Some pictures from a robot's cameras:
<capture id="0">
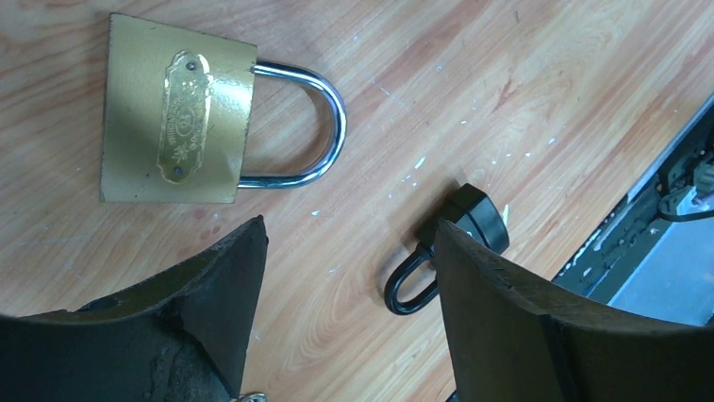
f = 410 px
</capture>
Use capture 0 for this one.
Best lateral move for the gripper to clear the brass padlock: right.
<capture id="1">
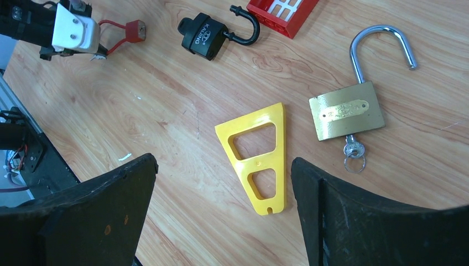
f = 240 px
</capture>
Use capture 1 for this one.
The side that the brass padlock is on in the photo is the right.
